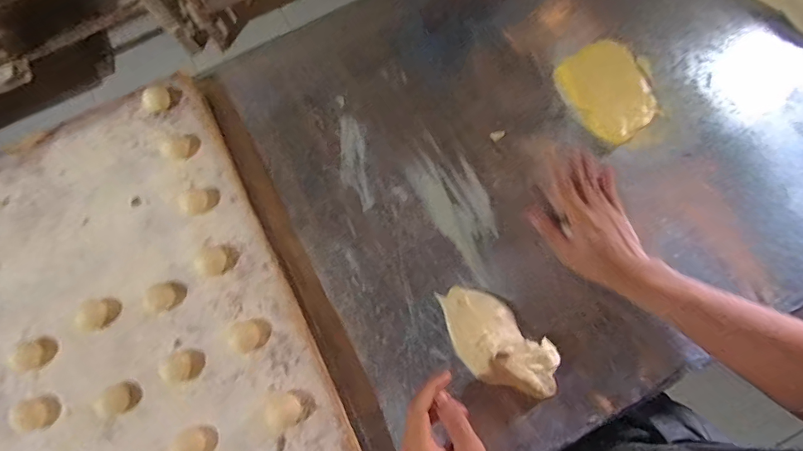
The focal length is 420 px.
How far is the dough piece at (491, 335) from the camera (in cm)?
47.6
